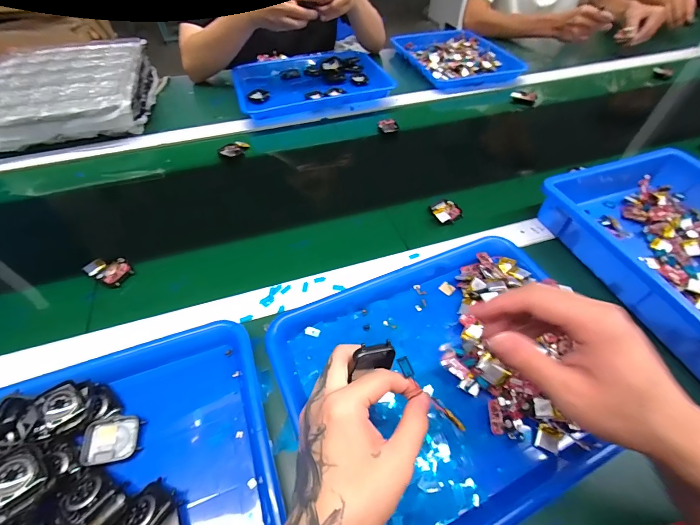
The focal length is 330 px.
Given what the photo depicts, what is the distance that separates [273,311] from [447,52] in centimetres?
83.8

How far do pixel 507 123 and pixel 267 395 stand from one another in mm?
1173

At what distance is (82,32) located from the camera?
137.2cm

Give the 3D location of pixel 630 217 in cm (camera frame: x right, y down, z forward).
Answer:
(41.1, -6.6, 47.9)

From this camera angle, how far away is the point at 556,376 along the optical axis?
202 mm

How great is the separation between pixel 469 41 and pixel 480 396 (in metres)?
0.936

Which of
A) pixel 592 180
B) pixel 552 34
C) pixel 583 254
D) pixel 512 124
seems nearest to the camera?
pixel 583 254

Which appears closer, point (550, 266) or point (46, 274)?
point (550, 266)

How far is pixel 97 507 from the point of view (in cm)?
25.7

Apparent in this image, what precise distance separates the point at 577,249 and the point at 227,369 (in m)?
0.458

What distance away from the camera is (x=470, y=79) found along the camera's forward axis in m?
0.735

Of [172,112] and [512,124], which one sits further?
[512,124]

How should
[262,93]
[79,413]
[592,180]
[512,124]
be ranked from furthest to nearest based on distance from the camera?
[512,124] → [262,93] → [592,180] → [79,413]

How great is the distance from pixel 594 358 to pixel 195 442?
0.332m

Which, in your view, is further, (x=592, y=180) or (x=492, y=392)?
(x=592, y=180)

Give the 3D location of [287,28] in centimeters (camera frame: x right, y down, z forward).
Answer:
(-12.1, -45.3, 63.2)

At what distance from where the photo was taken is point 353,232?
0.724 meters

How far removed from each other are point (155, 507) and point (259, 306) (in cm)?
20.3

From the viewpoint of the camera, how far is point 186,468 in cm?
29.6

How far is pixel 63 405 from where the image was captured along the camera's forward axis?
0.301m

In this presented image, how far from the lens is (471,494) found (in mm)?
281

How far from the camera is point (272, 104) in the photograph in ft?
2.216

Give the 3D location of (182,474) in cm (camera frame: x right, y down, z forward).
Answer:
(-15.0, 19.0, 29.3)
